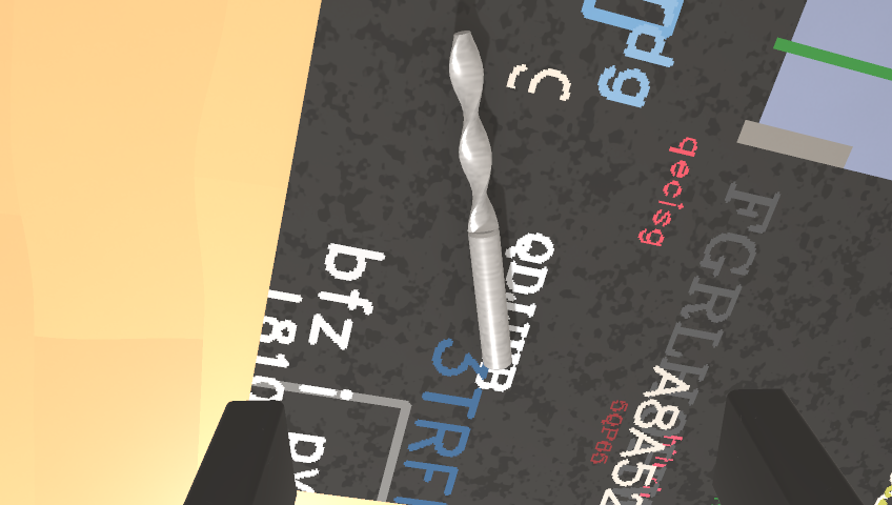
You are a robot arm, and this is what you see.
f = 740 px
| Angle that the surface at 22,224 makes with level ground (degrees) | 0° |
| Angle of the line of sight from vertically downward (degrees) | 22° |
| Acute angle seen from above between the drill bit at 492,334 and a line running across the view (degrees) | 83° |
